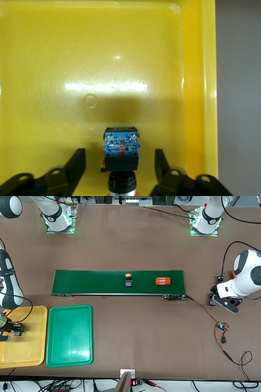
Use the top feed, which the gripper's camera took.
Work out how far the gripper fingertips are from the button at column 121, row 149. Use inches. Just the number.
0.6
